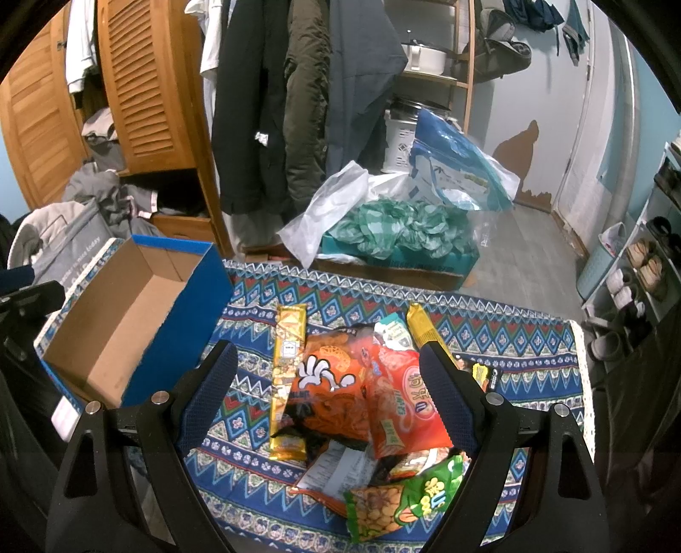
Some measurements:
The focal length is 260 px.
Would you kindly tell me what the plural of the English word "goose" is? The plural of "goose" is "geese".
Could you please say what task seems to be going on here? Picking up packets, perhaps to box them
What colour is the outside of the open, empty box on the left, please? Blue
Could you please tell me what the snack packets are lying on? A patterned cloth
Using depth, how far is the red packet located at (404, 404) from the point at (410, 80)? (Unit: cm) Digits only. 98.3
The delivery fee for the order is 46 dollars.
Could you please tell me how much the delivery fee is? The delivery fee is 46 dollars.
